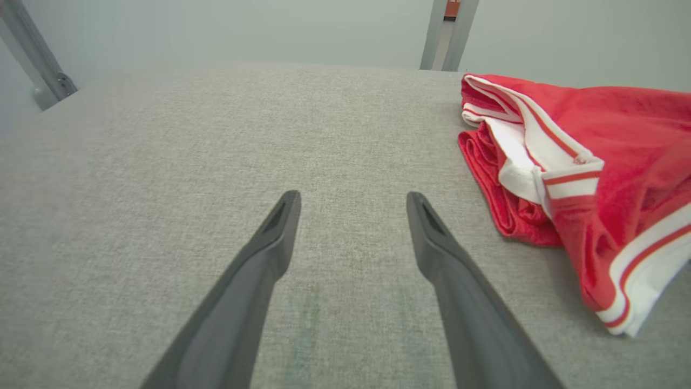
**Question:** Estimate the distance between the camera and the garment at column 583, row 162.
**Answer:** About 14.9 centimeters.

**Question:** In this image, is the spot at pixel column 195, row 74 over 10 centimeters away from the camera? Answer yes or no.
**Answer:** yes

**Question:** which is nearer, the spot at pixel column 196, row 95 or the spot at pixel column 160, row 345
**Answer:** The spot at pixel column 160, row 345 is closest.

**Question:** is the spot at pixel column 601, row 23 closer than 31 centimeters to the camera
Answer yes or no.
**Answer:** no

